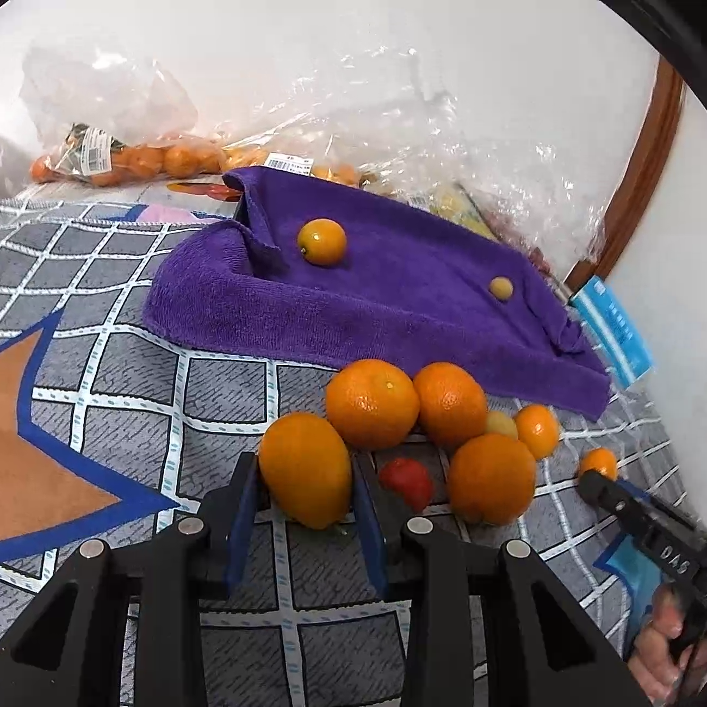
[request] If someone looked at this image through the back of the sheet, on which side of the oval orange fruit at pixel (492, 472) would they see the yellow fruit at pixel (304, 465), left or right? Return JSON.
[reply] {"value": "right"}
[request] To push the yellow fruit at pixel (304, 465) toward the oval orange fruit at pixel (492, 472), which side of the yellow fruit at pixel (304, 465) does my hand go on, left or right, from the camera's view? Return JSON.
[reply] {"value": "left"}
